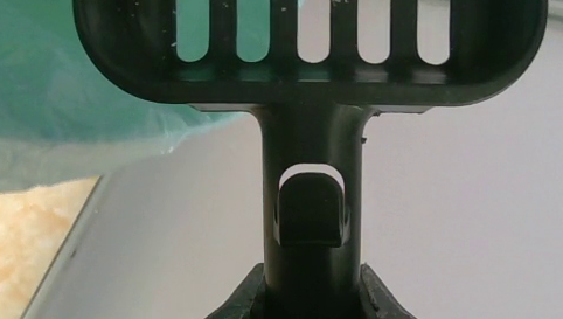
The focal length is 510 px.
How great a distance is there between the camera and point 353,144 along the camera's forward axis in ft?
0.371

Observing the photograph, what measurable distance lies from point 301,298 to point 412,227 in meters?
0.387

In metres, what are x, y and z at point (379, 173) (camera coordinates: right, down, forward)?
(0.100, 0.014, 0.509)

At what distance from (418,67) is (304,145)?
0.035 m

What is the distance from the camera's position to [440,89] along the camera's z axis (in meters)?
0.108

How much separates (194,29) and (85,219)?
0.446m

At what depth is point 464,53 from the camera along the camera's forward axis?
0.122 meters

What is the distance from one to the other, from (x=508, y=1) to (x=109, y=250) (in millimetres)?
517

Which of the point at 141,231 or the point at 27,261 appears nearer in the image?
the point at 27,261

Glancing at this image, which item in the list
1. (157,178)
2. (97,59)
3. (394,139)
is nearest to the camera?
(97,59)

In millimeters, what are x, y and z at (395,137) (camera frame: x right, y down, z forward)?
(119, -23, 520)

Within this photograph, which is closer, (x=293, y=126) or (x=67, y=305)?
(x=293, y=126)

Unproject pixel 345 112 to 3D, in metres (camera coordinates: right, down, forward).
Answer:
(0.014, -0.010, 0.111)

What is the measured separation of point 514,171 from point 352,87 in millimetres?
420

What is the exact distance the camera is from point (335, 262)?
11.0 centimetres

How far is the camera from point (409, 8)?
121mm

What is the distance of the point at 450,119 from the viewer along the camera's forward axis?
0.512 metres

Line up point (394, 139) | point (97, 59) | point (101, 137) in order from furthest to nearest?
point (394, 139)
point (101, 137)
point (97, 59)

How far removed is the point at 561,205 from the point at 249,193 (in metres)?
0.309

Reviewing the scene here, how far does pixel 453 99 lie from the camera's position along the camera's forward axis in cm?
10.8

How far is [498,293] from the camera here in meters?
0.430

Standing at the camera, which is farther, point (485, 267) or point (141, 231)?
point (141, 231)

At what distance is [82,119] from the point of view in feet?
0.466
